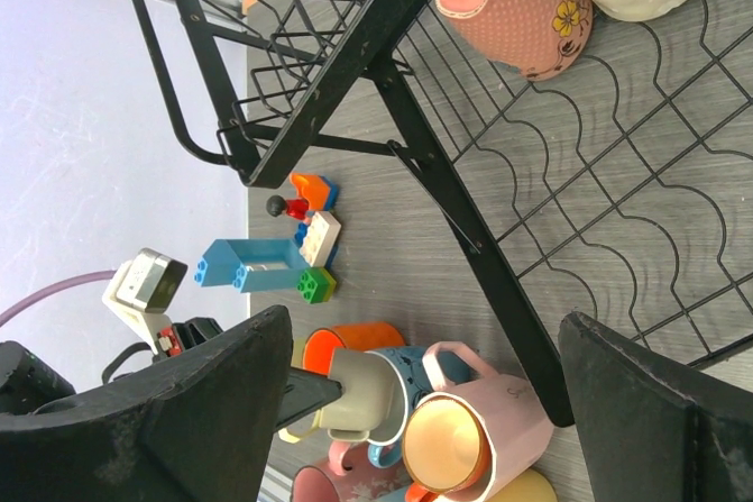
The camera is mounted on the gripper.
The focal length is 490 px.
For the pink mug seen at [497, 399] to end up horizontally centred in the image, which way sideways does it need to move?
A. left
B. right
A. left

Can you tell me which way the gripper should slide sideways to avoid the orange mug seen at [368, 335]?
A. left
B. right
B. right

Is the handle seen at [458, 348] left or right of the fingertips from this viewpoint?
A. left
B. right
B. right

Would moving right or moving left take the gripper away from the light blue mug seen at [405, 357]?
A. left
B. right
B. right

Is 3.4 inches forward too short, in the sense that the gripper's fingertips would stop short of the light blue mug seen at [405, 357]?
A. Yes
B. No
A. Yes

